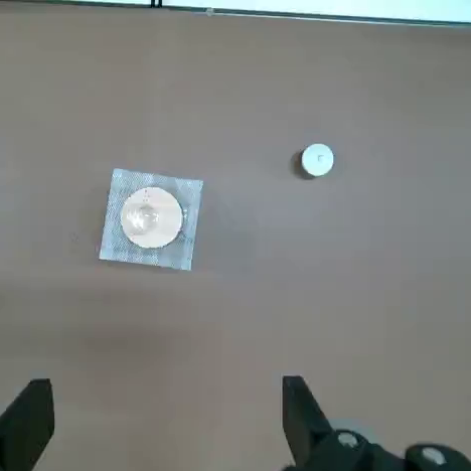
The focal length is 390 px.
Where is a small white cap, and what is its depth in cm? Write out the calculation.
Position in the image: (317, 158)
Edges: (301, 160), (333, 160)
Size in pixels = 333 - 301 = 32 px
Physical size ≈ 5.3 cm
Distance = focal length * physical size / size in pixels = 390 * 5.3 / 32 = 64.6 cm
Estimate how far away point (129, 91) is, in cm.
66.0
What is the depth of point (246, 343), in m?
0.668
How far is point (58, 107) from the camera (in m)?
0.659
